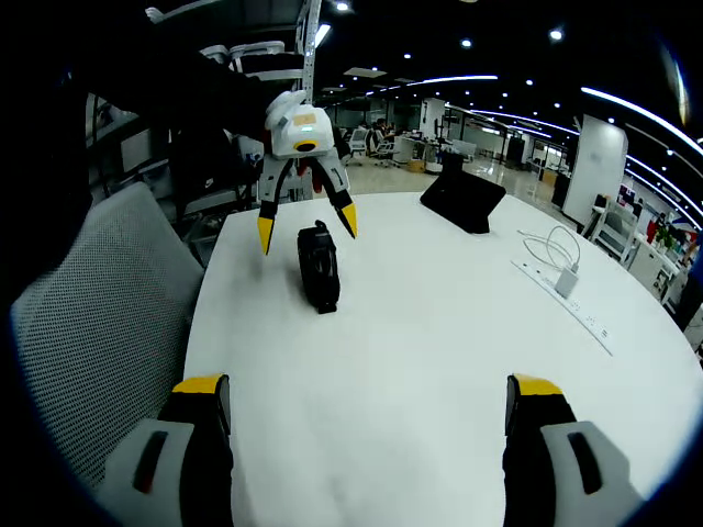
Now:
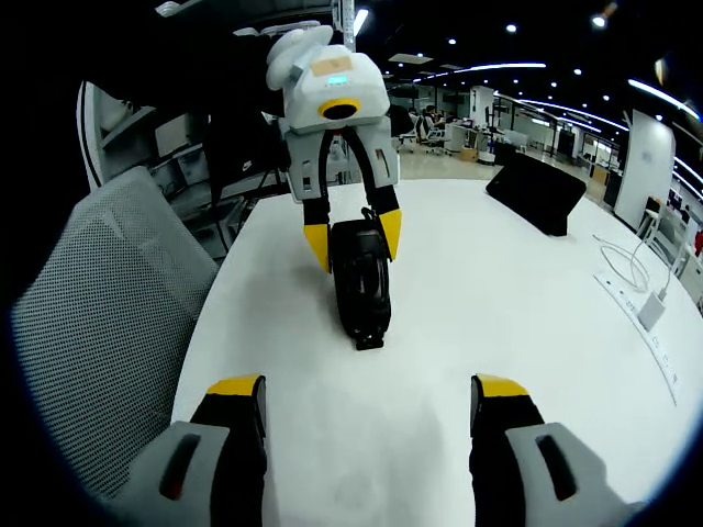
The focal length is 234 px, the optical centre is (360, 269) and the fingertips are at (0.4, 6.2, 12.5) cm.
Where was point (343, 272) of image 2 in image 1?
[307, 261]
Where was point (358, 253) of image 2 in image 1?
[317, 246]
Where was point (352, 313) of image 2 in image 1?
[316, 288]
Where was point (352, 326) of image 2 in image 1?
[316, 298]
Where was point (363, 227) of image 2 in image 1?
[318, 231]
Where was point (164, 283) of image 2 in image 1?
[157, 288]
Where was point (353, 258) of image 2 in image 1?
[313, 250]
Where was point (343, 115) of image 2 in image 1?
[307, 149]
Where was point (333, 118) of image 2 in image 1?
[301, 150]
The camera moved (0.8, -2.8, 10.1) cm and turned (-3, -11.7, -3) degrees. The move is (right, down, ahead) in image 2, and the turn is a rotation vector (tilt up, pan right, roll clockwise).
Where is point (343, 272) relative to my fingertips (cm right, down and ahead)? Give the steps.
Match in image 1: (307, 261)
Lens distortion: too large to triangulate
Depth by eye ≈ 17.6 cm
Right of the camera = (x - centre x) * depth / focal length = (343 - 360) * 17.6 / 234 = -1.3 cm
Down from the camera = (y - centre y) * depth / focal length = (272 - 269) * 17.6 / 234 = 0.2 cm
Offset = (right, down, depth) - fingertips = (-1.3, 0.2, 17.6) - (0.4, 6.2, 12.5) = (-1.7, -6.0, 5.1) cm
Between the fingers? no
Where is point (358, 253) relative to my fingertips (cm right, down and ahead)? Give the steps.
Match in image 1: (317, 246)
Lens distortion: too large to triangulate
Depth by eye ≈ 17.4 cm
Right of the camera = (x - centre x) * depth / focal length = (358 - 360) * 17.4 / 234 = -0.1 cm
Down from the camera = (y - centre y) * depth / focal length = (253 - 269) * 17.4 / 234 = -1.2 cm
Offset = (right, down, depth) - fingertips = (-0.1, -1.2, 17.4) - (0.4, 6.2, 12.5) = (-0.5, -7.4, 4.9) cm
Between the fingers? no
